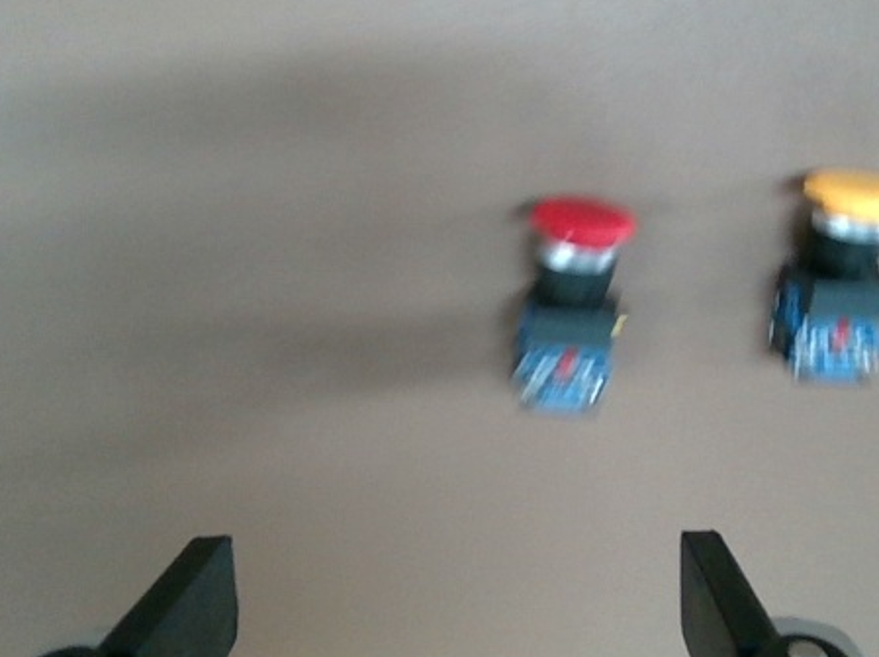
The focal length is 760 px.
The longest side of the red cap at (588, 223) is approximately 3.8 cm.
The camera sees the red cap at (588, 223) at a depth of 27.7 cm.
The distance between the lens and the yellow-capped button at (852, 194) is 27.6 cm.
Measured in 3D, the distance from the red cap at (588, 223) to the yellow-capped button at (852, 194) is 9.7 cm.
